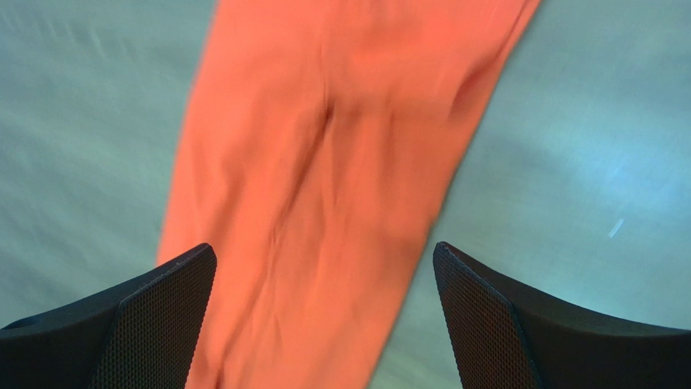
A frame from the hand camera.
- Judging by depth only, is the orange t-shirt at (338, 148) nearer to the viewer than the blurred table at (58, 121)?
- yes
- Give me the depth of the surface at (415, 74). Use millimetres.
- 240 mm
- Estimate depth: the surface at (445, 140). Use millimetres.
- 240 mm
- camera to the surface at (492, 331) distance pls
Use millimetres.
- 95 mm
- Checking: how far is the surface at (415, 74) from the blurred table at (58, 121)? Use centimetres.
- 34.7 cm
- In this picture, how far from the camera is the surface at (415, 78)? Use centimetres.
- 24.0 cm
